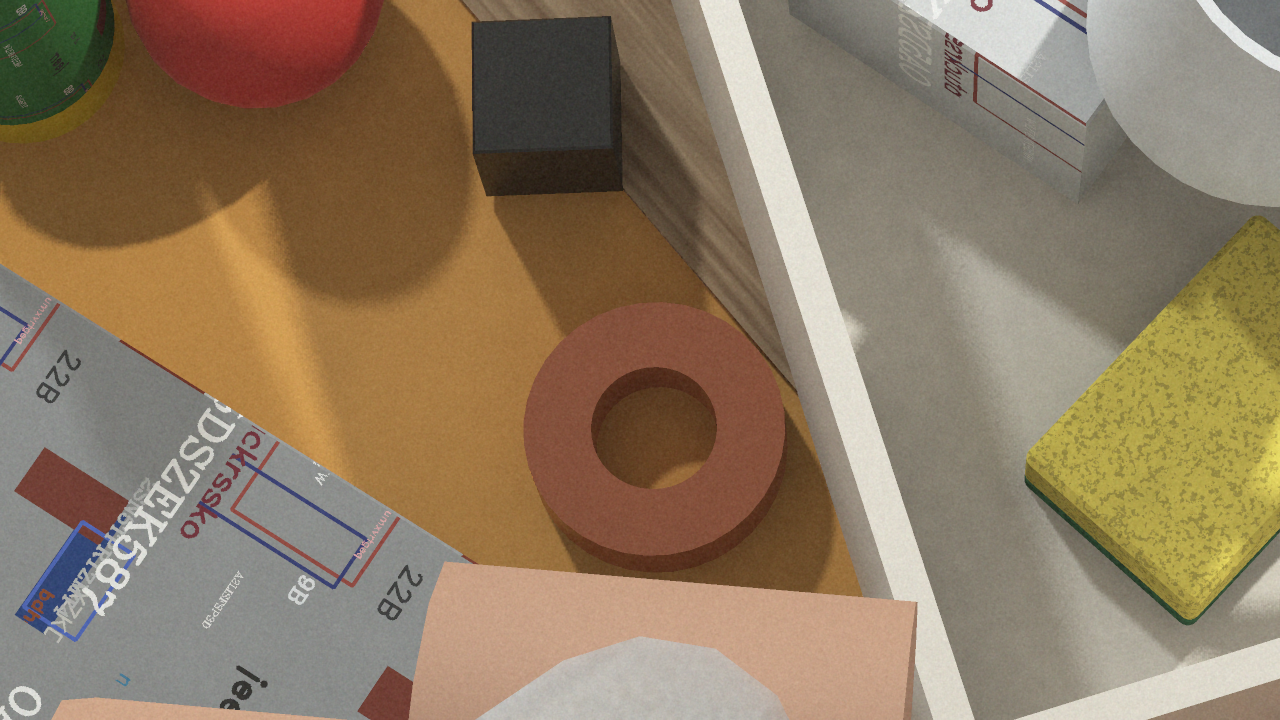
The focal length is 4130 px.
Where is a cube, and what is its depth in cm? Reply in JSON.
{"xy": [547, 106], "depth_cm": 105.1}
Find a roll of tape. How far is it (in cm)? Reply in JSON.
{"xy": [628, 367], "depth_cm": 105.1}
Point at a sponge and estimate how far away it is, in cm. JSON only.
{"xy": [1181, 436], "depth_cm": 102.7}
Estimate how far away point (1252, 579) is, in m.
1.041
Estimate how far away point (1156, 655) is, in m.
1.037
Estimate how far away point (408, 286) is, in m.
1.080
